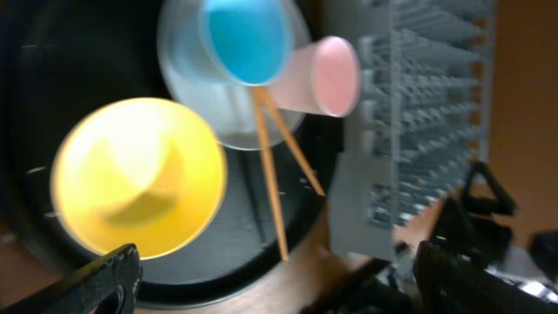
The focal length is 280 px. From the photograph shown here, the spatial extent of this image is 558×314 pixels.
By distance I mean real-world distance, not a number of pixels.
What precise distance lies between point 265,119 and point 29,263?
237mm

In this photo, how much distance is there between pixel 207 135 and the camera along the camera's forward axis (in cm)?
23.9

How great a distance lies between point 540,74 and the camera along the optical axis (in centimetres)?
62.7

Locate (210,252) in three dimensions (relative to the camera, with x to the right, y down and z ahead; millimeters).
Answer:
(-74, 102, 303)

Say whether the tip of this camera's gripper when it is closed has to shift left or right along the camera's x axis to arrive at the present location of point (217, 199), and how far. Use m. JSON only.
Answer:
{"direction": "left", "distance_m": 0.053}

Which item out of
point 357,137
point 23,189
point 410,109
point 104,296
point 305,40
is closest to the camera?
point 104,296

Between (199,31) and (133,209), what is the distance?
6.13 inches

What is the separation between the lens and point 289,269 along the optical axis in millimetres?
397

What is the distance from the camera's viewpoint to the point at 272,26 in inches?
9.00

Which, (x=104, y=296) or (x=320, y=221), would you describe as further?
(x=320, y=221)

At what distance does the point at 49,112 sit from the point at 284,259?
28.0cm

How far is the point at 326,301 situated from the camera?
1.511ft

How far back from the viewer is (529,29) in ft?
2.033

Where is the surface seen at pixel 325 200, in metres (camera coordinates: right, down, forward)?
(0.071, 0.066, 0.438)

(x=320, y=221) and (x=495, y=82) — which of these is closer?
(x=320, y=221)

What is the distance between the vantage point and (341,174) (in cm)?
41.7

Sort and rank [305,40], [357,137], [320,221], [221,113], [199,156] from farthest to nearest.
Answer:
[320,221]
[357,137]
[305,40]
[221,113]
[199,156]

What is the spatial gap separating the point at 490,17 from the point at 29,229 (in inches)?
34.65

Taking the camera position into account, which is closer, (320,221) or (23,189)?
(23,189)

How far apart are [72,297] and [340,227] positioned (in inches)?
15.75

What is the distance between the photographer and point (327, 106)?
277mm

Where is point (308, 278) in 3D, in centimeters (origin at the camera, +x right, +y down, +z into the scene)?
(4.3, 18.2, 42.6)

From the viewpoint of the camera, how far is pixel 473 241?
0.954 feet

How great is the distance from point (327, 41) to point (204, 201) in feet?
0.609

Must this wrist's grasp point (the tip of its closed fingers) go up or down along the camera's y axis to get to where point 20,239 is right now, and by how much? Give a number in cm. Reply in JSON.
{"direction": "down", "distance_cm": 2.3}

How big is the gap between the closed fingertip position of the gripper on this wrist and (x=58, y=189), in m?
0.156

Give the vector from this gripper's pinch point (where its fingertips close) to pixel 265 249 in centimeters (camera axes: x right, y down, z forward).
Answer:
(-1.7, 8.1, 25.9)
